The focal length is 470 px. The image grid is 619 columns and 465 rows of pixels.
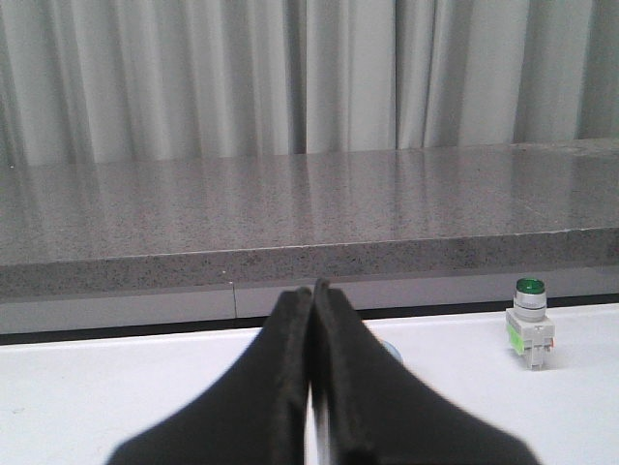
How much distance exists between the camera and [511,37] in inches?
42.64

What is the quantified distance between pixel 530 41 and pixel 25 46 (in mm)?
1116

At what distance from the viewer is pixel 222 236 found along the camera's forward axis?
559 mm

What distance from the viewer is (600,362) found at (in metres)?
0.450

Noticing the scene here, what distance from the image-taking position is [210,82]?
3.460 feet

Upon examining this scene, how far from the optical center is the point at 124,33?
102.4 cm

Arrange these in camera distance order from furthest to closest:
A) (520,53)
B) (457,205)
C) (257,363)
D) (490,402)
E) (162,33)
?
(520,53) > (162,33) > (457,205) > (490,402) > (257,363)

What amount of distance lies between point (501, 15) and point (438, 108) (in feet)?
0.800

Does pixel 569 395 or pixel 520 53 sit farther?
pixel 520 53

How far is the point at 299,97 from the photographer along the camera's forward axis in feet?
3.569

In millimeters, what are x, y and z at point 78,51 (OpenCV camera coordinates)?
(-490, -336, 1013)

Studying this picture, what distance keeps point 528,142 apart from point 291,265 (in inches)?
32.58

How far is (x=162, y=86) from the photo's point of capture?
1.030 meters

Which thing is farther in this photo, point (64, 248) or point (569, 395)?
point (64, 248)

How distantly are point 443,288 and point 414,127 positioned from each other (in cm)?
63.0

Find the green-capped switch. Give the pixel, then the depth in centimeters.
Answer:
[530,323], 43.5 centimeters

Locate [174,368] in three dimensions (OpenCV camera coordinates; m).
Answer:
(-0.135, 0.156, 0.474)

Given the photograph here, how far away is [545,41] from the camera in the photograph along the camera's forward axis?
44.29 inches
